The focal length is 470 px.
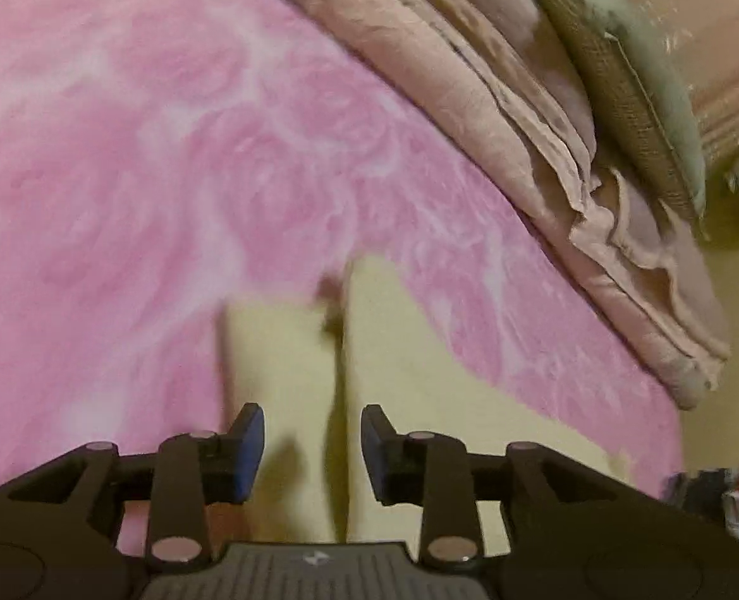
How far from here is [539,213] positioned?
0.53 meters

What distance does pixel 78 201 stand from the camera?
0.563 ft

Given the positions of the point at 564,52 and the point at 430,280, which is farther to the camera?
the point at 564,52

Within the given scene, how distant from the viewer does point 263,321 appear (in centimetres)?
21.3

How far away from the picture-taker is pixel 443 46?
41.7cm

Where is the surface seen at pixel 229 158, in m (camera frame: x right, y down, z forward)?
(-0.078, -0.081, 0.251)

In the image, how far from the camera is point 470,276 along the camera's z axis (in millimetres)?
399

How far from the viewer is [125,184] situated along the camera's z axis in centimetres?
19.4

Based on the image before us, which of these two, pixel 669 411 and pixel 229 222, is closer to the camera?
pixel 229 222

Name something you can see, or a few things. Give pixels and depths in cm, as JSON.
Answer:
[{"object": "folded beige quilt", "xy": [451, 55], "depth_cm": 42.3}, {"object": "pale yellow garment", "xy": [407, 378], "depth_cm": 23.7}, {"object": "pink rose-pattern bed cover", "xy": [40, 182], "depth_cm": 16.0}]

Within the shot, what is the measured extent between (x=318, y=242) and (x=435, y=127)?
0.863ft

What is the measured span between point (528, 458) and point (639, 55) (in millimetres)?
532

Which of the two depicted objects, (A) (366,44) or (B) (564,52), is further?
(B) (564,52)

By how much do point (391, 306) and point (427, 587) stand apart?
0.21 metres

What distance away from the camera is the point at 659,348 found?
28.69 inches

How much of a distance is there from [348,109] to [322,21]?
0.11m

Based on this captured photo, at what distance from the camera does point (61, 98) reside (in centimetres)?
18.1

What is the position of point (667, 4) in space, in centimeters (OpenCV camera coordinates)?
(108.7, -101.7, 116.1)
